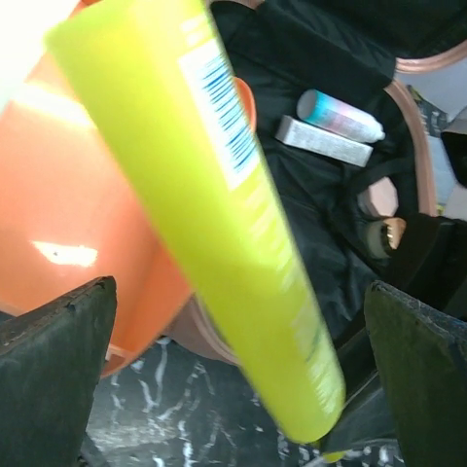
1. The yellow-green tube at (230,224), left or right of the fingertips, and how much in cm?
Something like 0.2 centimetres to the left.
